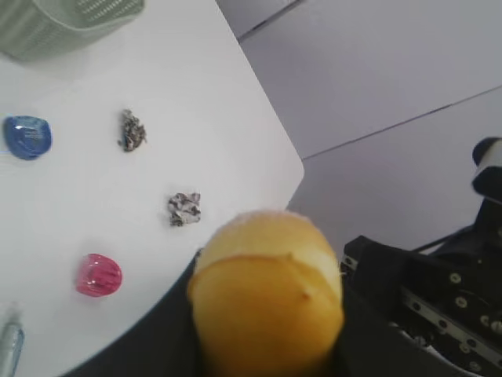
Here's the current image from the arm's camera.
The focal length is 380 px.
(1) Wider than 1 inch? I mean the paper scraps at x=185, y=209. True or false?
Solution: True.
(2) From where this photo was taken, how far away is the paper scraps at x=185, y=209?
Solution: It's about 49.0 centimetres away.
